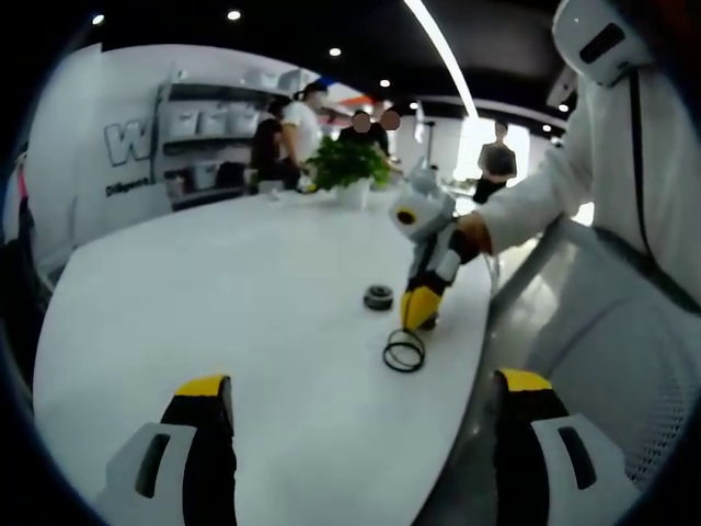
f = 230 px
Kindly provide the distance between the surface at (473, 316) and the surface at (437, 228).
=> Roughly 15cm.
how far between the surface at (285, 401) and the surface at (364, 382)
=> Roughly 8cm.
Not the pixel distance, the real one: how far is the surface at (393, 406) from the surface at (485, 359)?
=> Roughly 14cm.
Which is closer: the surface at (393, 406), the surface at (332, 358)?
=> The surface at (393, 406).
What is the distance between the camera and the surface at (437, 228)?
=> Roughly 27cm.
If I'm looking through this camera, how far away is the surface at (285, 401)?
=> Roughly 17cm.
